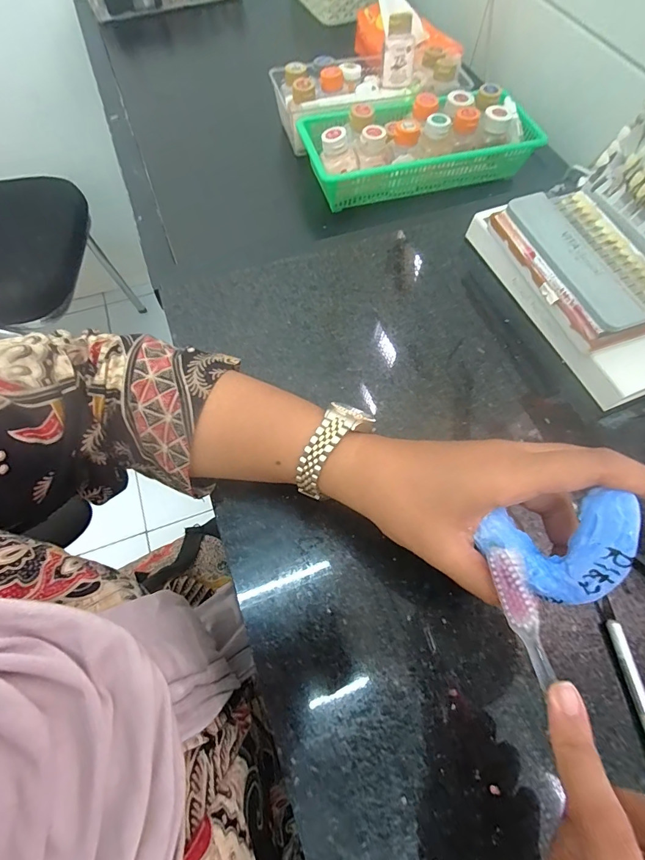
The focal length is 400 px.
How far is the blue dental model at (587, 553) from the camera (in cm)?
19.1
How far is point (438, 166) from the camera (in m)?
0.486
